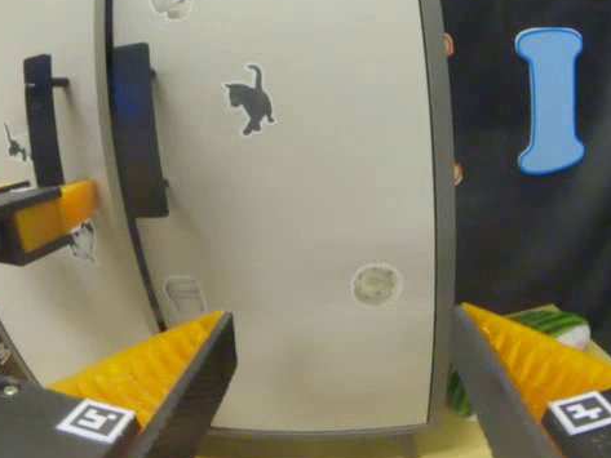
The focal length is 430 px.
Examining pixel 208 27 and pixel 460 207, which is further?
pixel 460 207

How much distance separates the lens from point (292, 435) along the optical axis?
17.80 inches

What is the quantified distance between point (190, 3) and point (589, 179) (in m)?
0.807

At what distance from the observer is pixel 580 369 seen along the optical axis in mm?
95

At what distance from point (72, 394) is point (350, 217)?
25.9 centimetres

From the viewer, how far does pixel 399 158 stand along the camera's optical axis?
302 millimetres

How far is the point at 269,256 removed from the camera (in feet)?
1.124

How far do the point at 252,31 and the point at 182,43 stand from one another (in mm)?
57

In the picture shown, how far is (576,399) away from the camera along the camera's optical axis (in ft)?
0.255

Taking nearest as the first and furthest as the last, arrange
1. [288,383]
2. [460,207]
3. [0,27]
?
[0,27] → [288,383] → [460,207]

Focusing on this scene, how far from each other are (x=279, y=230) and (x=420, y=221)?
0.369 ft

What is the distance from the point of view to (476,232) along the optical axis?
77.4 centimetres

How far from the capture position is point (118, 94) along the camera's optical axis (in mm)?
263

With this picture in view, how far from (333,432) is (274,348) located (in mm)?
171

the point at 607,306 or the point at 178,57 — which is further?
the point at 607,306

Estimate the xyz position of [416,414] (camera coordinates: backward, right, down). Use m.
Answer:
(-0.418, 0.118, 0.248)

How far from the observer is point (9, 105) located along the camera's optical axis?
276mm

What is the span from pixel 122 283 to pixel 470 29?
68.9 cm

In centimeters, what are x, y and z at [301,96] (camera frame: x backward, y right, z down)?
(-28.9, -0.4, -11.0)

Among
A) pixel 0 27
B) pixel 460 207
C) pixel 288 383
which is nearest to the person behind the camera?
pixel 0 27

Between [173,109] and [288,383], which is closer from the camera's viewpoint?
[173,109]

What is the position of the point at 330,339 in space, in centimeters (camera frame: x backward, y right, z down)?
(-37.4, 2.1, 11.9)

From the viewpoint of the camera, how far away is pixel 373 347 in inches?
14.76
